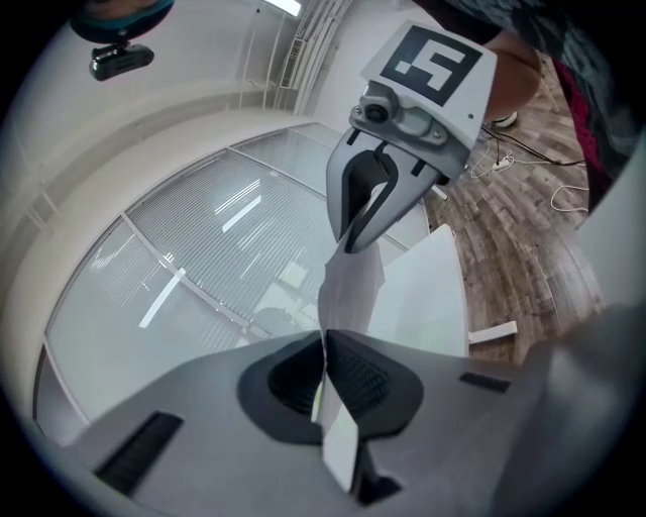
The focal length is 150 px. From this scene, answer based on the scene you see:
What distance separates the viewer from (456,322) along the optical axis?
205mm

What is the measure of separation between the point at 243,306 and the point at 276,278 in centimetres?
18.2

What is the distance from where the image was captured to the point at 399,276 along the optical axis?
1.449 feet

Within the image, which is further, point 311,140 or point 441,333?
point 311,140

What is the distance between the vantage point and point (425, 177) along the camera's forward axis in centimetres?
9.4

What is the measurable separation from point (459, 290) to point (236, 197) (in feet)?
3.32

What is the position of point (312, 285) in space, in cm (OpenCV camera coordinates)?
(-6.1, 13.3, 70.7)

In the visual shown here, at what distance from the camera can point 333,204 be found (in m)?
0.13

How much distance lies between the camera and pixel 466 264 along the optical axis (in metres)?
0.81

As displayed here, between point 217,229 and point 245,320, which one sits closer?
point 245,320

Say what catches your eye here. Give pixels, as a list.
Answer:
- paper (350, 292)

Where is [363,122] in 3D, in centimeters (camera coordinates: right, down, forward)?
(3.2, -11.1, 9.9)

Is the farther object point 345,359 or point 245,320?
point 245,320

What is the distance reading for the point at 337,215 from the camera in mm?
133

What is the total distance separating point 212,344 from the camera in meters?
0.44

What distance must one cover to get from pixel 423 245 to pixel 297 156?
1.27 m

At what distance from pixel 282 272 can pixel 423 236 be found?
1.29 metres

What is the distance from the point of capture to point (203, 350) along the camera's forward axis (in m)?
0.42
